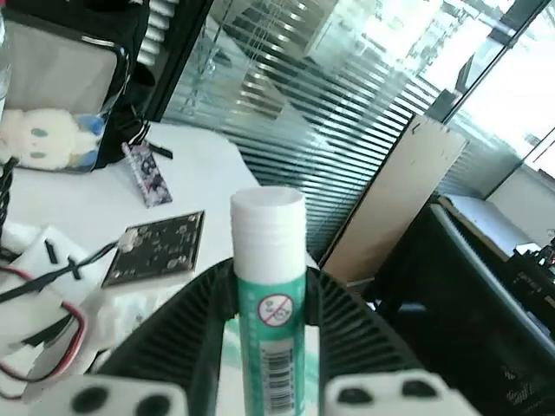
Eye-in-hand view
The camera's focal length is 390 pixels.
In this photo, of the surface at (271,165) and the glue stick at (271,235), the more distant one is the surface at (271,165).
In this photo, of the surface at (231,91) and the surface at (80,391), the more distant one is the surface at (231,91).
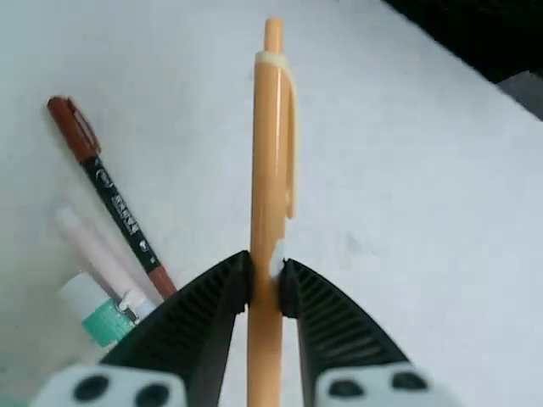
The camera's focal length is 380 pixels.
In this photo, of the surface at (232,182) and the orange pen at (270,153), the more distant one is the surface at (232,182).
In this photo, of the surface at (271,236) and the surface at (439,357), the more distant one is the surface at (439,357).
